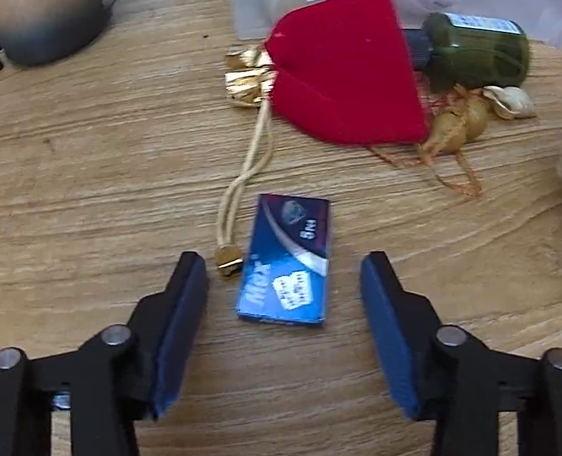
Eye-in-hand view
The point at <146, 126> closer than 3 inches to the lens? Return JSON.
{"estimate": false}

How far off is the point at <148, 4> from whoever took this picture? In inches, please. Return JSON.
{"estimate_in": 9}

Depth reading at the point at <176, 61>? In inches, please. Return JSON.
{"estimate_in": 8}

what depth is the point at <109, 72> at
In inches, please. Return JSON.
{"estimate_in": 8}

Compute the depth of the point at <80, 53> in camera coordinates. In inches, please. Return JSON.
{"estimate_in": 8}

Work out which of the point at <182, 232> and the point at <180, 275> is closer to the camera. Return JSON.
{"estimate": "point at <180, 275>"}

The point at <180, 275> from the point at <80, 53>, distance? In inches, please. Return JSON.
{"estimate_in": 8}

